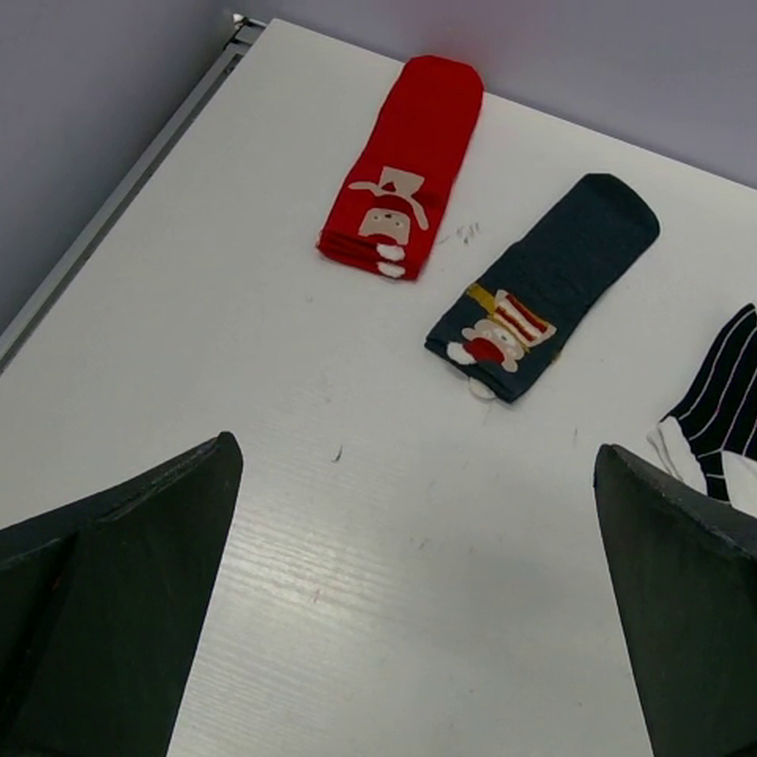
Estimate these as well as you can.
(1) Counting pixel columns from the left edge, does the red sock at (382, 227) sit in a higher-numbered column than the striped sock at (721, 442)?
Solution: no
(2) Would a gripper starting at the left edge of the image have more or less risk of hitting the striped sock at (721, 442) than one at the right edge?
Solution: less
